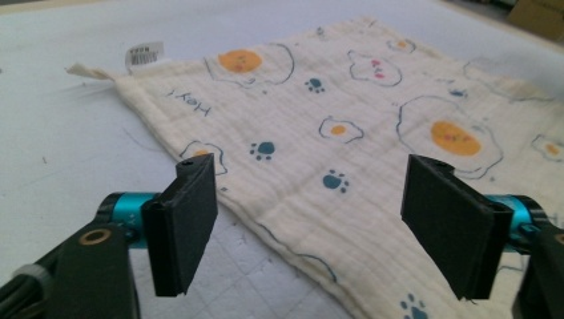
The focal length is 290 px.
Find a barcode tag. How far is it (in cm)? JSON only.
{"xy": [145, 53], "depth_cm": 22.6}
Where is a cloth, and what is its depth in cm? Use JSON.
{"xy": [310, 108], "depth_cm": 21.8}
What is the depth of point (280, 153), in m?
0.183
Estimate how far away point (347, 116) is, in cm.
21.8
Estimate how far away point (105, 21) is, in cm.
26.7
